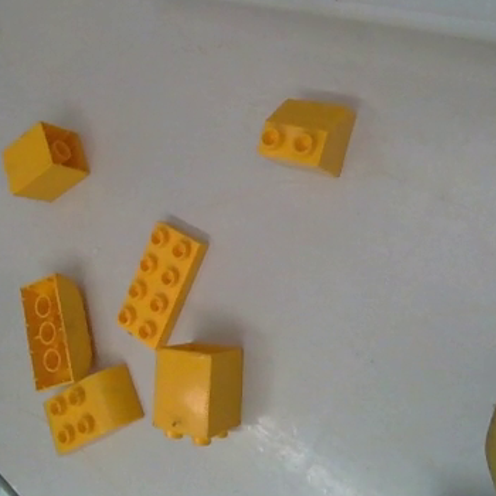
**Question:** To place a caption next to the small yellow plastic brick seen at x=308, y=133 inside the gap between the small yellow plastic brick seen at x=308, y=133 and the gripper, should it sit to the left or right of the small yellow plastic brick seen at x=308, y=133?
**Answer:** Left.

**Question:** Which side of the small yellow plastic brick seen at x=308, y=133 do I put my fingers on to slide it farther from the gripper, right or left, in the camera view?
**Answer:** Left.

